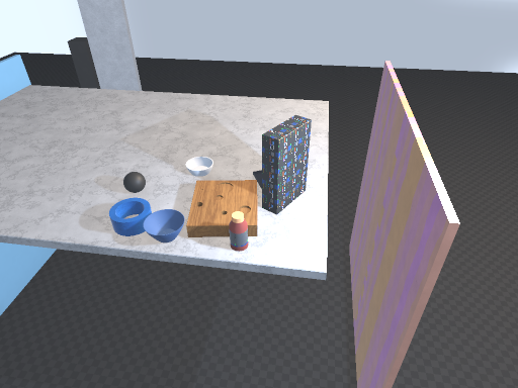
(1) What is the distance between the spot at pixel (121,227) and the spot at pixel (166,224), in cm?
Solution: 11.3
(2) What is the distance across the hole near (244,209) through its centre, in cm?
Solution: 3.5
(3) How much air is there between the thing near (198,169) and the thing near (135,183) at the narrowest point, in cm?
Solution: 13.8
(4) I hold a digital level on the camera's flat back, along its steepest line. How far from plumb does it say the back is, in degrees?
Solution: 36
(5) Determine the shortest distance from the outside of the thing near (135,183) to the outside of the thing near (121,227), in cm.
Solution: 7.1
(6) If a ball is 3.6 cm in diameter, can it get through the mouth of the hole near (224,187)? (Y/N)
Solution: Y
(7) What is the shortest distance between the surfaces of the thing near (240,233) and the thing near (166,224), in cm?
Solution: 12.1
